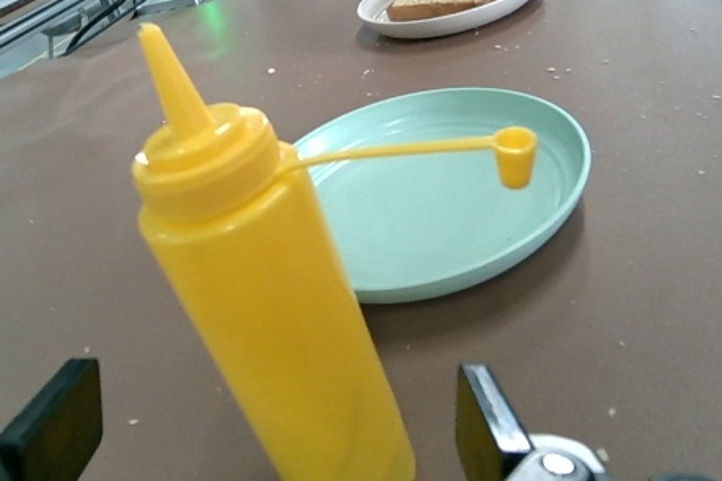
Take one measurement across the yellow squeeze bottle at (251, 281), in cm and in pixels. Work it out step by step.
True span ≈ 4.5 cm
Edges: (189, 316), (331, 237)
Span in pixels = √((331 - 189)² + (316 - 237)²) = 162 px
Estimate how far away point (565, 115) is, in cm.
34.9
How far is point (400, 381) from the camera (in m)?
0.259
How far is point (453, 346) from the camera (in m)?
0.266
